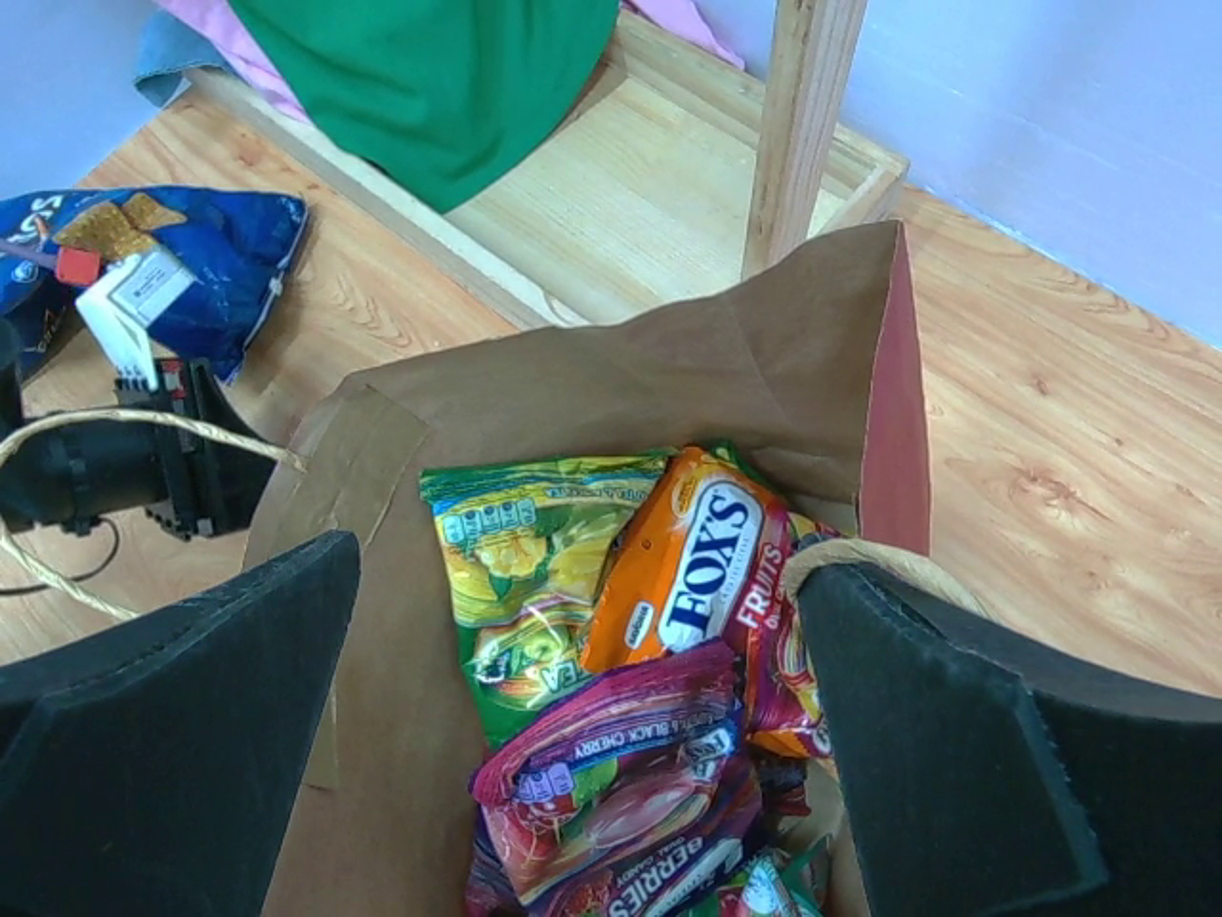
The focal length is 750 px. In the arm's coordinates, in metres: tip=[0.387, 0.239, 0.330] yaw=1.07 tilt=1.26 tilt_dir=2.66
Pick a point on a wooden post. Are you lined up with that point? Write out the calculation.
Wooden post: pixel (816, 33)
Spot straight below the gripper: (622, 662)
Offset right in the image ≈ 0.085 m
Offset up in the image ≈ 0.224 m
Image right, in the arm's axes = (cos(yaw), sin(yaw)) = (cos(1.07), sin(1.07)) = (0.480, 0.877)
Image up, in the arm's axes = (-sin(yaw), cos(yaw)) = (-0.877, 0.480)
Move = offset right × image right + offset up × image up = 0.085 × (0.480, 0.877) + 0.224 × (-0.877, 0.480) = (-0.156, 0.182) m
Goal = tip + move = (0.387, 0.239) + (-0.156, 0.182) = (0.231, 0.421) m
Distance to move = √((-0.156)² + 0.182²) = 0.240 m
Lined up (within 0.02 m)? 0.240 ≥ 0.02, so no
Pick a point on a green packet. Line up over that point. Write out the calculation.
Green packet: pixel (527, 530)
Spot straight below the gripper: (622, 662)
Offset right in the image ≈ -0.041 m
Offset up in the image ≈ 0.056 m
Image right, in the arm's axes = (cos(yaw), sin(yaw)) = (cos(1.07), sin(1.07)) = (0.480, 0.877)
Image up, in the arm's axes = (-sin(yaw), cos(yaw)) = (-0.877, 0.480)
Move = offset right × image right + offset up × image up = -0.041 × (0.480, 0.877) + 0.056 × (-0.877, 0.480) = (-0.069, -0.009) m
Goal = tip + move = (0.387, 0.239) + (-0.069, -0.009) = (0.318, 0.230) m
Distance to move = √((-0.069)² + (-0.009)²) = 0.070 m
Lined up before the move (within 0.02 m)? 0.070 ≥ 0.02, so no
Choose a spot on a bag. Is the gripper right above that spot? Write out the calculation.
Bag: pixel (680, 377)
Spot straight below the gripper: (622, 662)
Offset right in the image ≈ 0.027 m
Offset up in the image ≈ 0.103 m
Image right, in the arm's axes = (cos(yaw), sin(yaw)) = (cos(1.07), sin(1.07)) = (0.480, 0.877)
Image up, in the arm's axes = (-sin(yaw), cos(yaw)) = (-0.877, 0.480)
Move = offset right × image right + offset up × image up = 0.027 × (0.480, 0.877) + 0.103 × (-0.877, 0.480) = (-0.077, 0.073) m
Goal = tip + move = (0.387, 0.239) + (-0.077, 0.073) = (0.310, 0.312) m
Distance to move = √((-0.077)² + 0.073²) = 0.106 m
Lined up (within 0.02 m)? 0.106 ≥ 0.02, so no
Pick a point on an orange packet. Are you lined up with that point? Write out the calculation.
Orange packet: pixel (694, 577)
Spot straight below the gripper: (622, 662)
Offset right in the image ≈ 0.033 m
Offset up in the image ≈ 0.041 m
Image right, in the arm's axes = (cos(yaw), sin(yaw)) = (cos(1.07), sin(1.07)) = (0.480, 0.877)
Image up, in the arm's axes = (-sin(yaw), cos(yaw)) = (-0.877, 0.480)
Move = offset right × image right + offset up × image up = 0.033 × (0.480, 0.877) + 0.041 × (-0.877, 0.480) = (-0.020, 0.049) m
Goal = tip + move = (0.387, 0.239) + (-0.020, 0.049) = (0.367, 0.288) m
Distance to move = √((-0.020)² + 0.049²) = 0.053 m
Lined up (within 0.02 m)? 0.053 ≥ 0.02, so no
